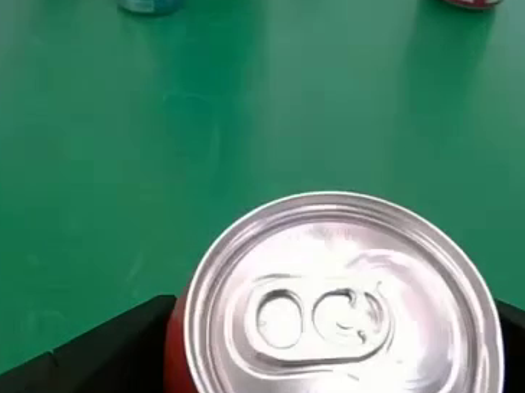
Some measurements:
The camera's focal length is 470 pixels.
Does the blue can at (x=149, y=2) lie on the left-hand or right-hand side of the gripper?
left
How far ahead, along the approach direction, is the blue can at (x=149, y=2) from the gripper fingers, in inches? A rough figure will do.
11 in
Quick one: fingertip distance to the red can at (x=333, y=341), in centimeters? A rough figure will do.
3 cm
